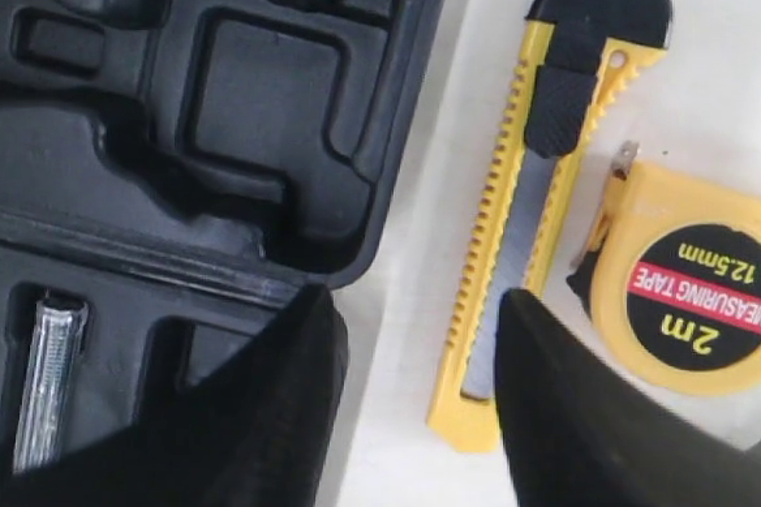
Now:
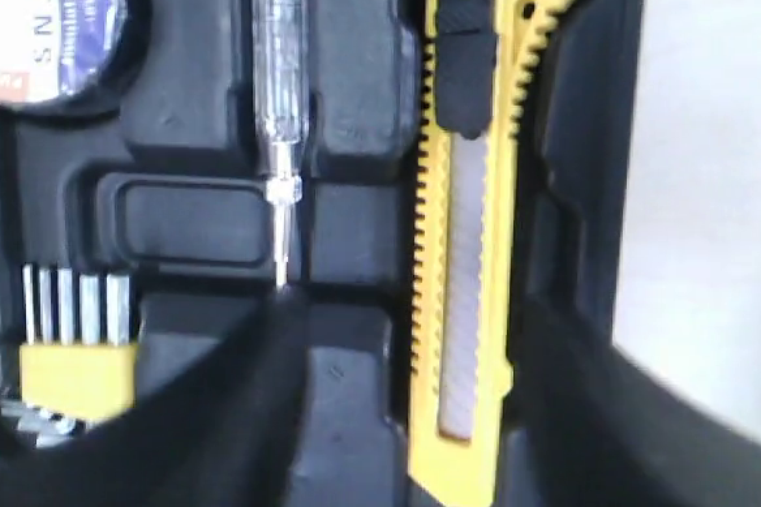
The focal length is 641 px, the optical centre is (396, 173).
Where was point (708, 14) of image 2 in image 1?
[408, 426]
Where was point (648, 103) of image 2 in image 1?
[355, 480]
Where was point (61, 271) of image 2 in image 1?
out of view
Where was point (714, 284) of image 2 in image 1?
out of view
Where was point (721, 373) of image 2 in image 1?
out of view
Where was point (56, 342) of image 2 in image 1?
out of view
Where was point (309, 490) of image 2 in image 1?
out of view
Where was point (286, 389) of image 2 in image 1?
on the gripper
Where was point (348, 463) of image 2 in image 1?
out of view
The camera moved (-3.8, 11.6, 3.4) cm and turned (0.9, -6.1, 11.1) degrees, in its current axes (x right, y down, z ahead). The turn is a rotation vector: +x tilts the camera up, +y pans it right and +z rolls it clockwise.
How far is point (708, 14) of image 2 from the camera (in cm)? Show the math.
Same point in image 1: (408, 426)
Lens distortion: small
With the camera's turn undone = (408, 426) rotated by (-0.9, 6.1, -11.1) degrees = (527, 427)
Disparity in y = 427 − 14 = 413 px
Pixels from centre = 427 − 173 = 254 px
Depth = (focal length × move down − pixels from centre × move ahead) ÷ disparity = (641 × 11.6 − 254 × 3.4) ÷ 413 = (7435.6 − 863.6) ÷ 413 = 6572 ÷ 413 = 15.9 cm
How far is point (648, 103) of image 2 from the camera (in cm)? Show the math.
Same point in image 1: (355, 480)
Lens distortion: small
With the camera's turn undone = (355, 480) rotated by (-0.9, 6.1, -11.1) degrees = (484, 489)
Disparity in y = 489 − 103 = 386 px
Pixels from centre = 489 − 173 = 316 px
Depth = (focal length × move down − pixels from centre × move ahead) ÷ disparity = (641 × 11.6 − 316 × 3.4) ÷ 386 = (7435.6 − 1074.4) ÷ 386 = 6361.2 ÷ 386 = 16.5 cm
